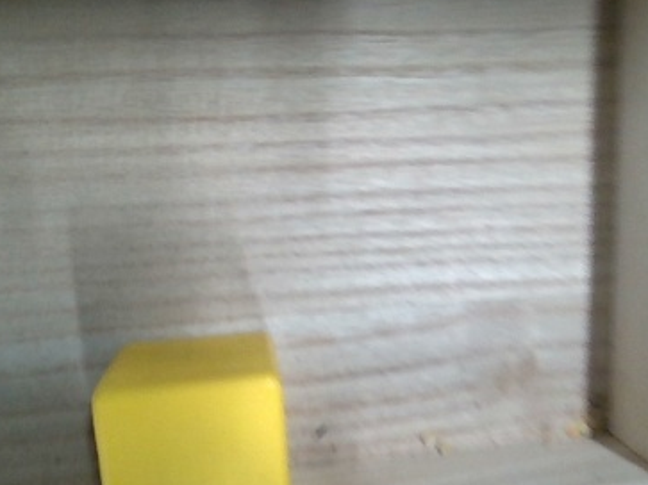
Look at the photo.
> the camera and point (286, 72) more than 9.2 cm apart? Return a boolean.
true
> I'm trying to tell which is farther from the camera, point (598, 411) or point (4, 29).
Point (598, 411) is further away.
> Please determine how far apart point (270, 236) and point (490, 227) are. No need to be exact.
I get 7 cm.
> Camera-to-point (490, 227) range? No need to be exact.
It's about 23 cm away.
